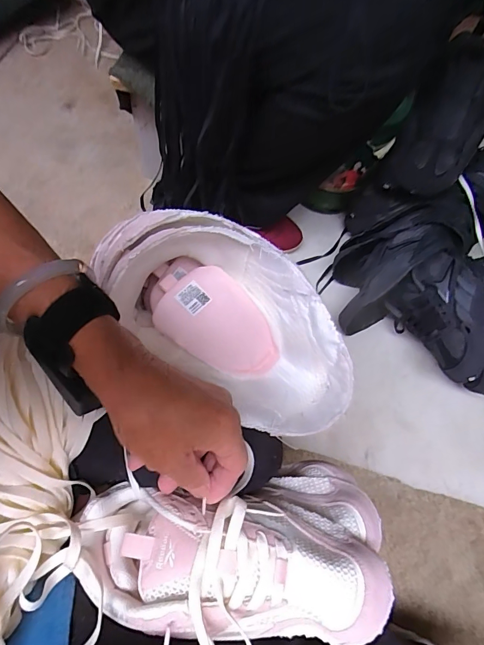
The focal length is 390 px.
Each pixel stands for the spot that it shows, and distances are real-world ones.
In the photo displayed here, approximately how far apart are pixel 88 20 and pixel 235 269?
3.362ft

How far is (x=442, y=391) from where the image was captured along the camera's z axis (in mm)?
704

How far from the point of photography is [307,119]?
53.2cm

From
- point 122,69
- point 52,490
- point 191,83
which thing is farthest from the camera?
point 122,69

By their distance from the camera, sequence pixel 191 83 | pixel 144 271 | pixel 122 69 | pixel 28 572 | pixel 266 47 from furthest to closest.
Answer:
pixel 122 69 > pixel 191 83 > pixel 266 47 > pixel 144 271 > pixel 28 572

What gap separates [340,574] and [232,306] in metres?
0.222

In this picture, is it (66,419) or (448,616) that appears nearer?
(66,419)

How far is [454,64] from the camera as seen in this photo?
1.918 feet

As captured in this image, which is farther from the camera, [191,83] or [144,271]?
[191,83]

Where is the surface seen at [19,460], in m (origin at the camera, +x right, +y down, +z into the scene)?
(-0.163, 0.101, 0.269)

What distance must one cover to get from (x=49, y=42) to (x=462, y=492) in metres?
1.342

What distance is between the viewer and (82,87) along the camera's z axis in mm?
993

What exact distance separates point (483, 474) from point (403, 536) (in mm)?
170

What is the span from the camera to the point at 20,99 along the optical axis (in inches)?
38.31

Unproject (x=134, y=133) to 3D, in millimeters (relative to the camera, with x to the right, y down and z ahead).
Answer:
(-231, -401, 859)

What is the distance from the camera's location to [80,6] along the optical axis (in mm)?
1072

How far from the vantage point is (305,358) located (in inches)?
13.01

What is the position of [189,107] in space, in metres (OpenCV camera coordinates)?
(-0.078, -0.315, 0.601)

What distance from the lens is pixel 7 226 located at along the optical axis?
8.76 inches

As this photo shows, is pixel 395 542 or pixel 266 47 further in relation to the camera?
pixel 395 542

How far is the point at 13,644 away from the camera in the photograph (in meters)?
0.232

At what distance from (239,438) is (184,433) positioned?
0.122 ft

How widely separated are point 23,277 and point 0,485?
6.31 inches
